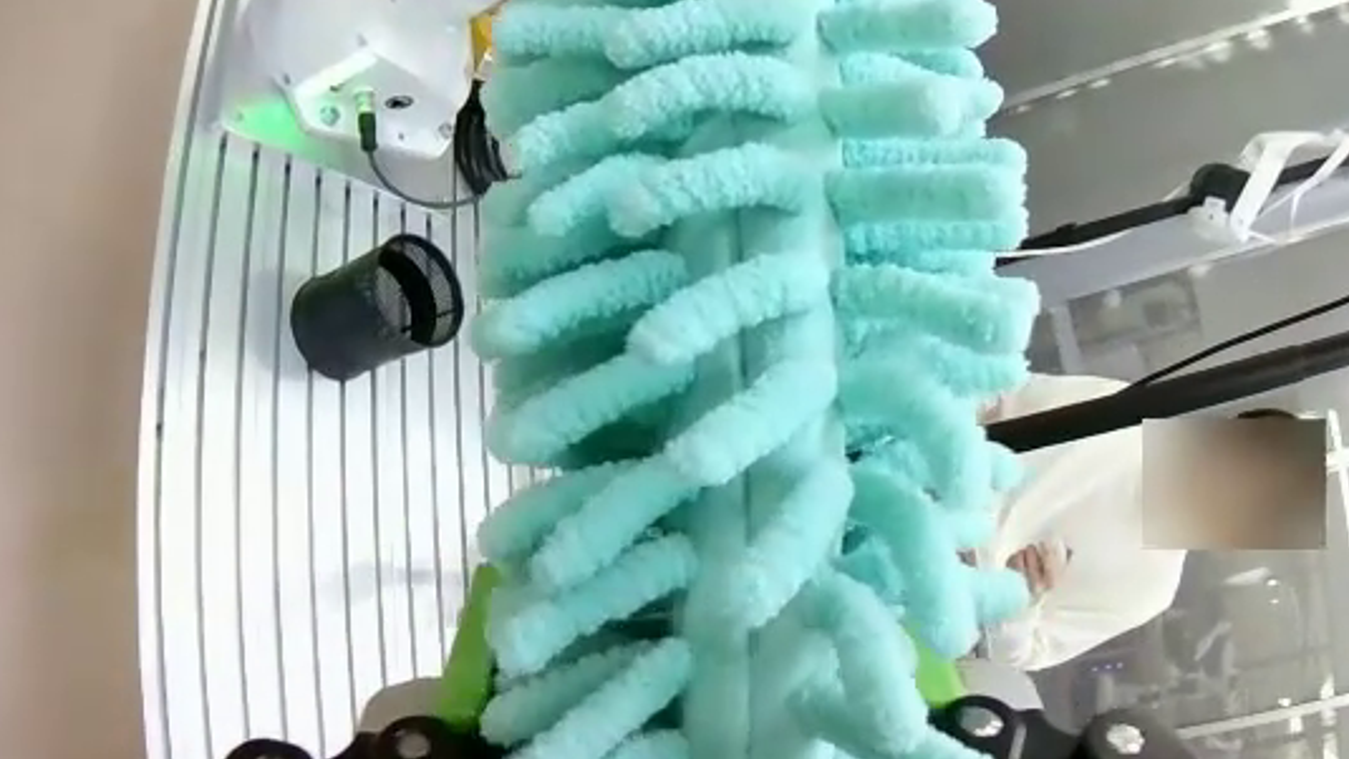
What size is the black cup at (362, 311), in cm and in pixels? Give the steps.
Actual size: about 12.5 cm
Endpoints: (296, 337), (454, 277)
Size in pixels = sqrt((454 - 296)^2 + (337 - 277)^2) = 169 px
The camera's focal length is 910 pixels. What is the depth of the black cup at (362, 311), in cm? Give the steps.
Depth = focal length * actual size / size in pixels = 910 * 12.5 / 169 = 67.3 cm
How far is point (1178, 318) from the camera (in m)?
2.262
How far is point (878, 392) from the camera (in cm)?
11.0
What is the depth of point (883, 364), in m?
0.111
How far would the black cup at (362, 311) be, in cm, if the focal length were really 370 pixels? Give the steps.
Depth = focal length * actual size / size in pixels = 370 * 12.5 / 169 = 27.4 cm
